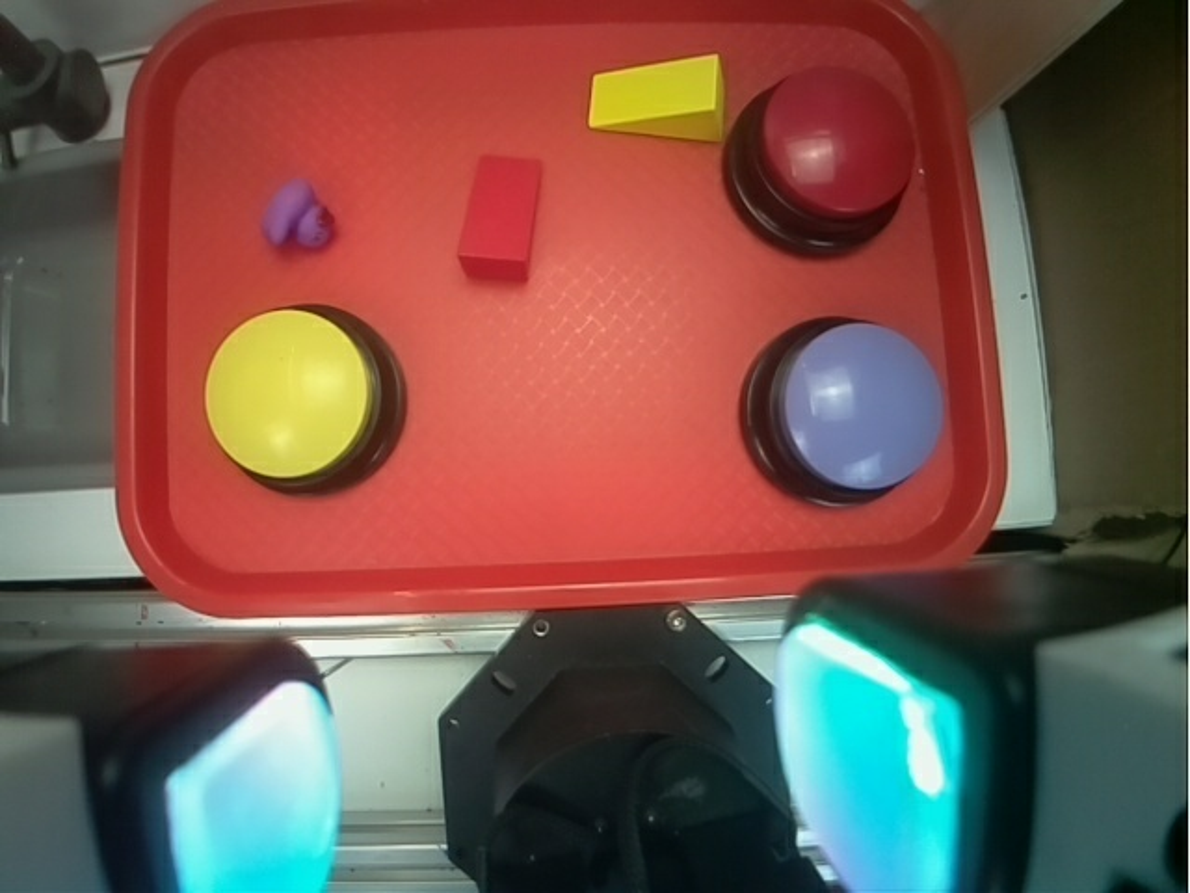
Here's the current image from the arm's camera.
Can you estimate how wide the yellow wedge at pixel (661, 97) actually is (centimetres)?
3.2 centimetres.
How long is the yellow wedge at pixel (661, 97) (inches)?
2.5 inches.
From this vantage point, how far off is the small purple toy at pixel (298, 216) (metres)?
0.279 metres.
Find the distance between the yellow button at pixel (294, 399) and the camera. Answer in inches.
10.4 inches.
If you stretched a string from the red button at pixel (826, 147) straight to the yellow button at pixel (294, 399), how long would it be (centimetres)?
25.5 centimetres.
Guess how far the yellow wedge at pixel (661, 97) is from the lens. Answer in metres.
0.282 metres.
